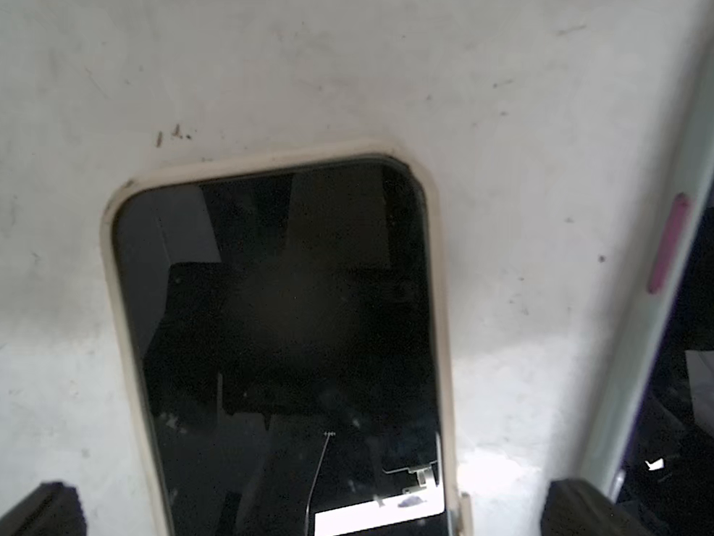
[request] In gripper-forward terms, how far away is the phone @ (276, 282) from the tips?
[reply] 3.6 cm.
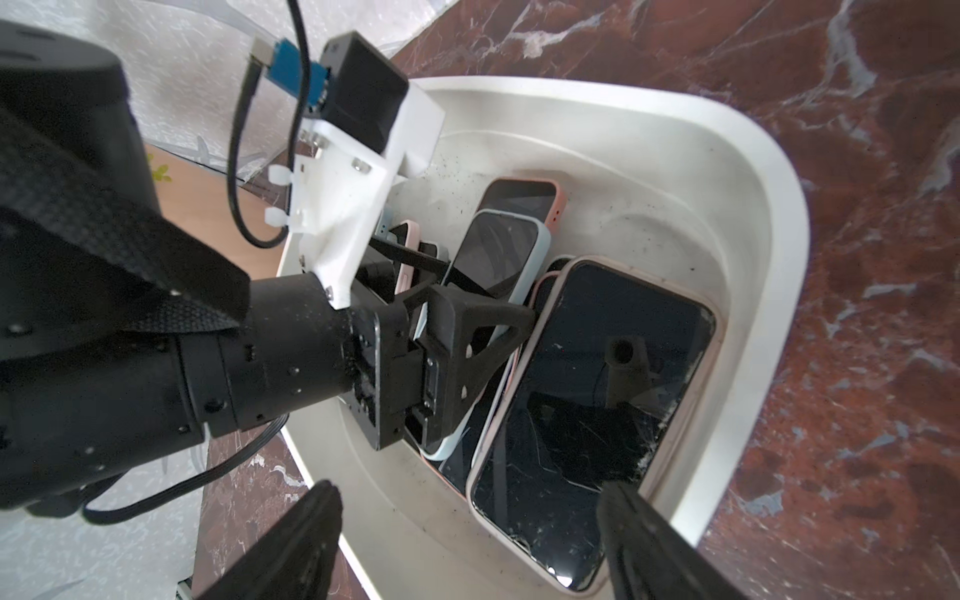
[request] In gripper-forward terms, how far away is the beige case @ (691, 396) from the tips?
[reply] 6.1 cm.
